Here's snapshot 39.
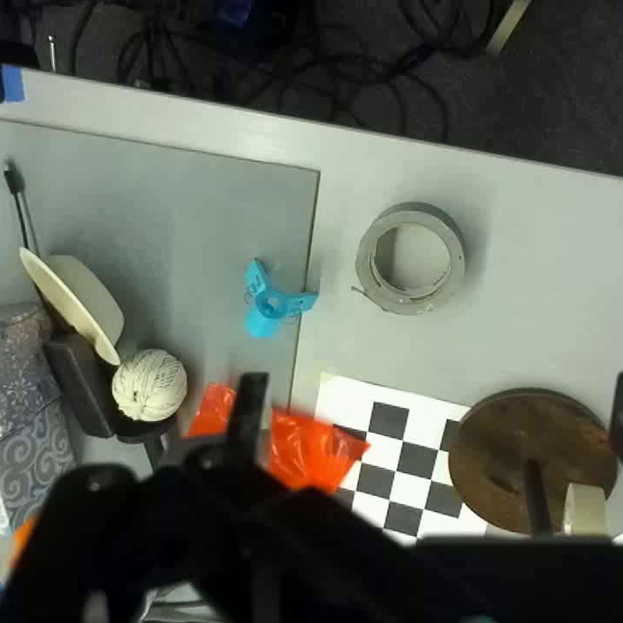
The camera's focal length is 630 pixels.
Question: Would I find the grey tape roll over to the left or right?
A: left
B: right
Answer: B

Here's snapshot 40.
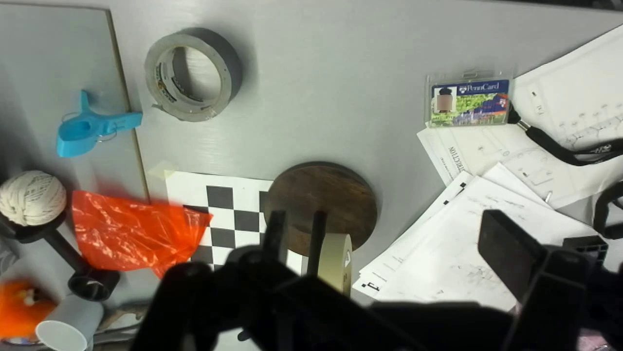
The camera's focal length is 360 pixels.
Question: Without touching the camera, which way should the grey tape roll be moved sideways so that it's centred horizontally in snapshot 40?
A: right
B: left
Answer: A

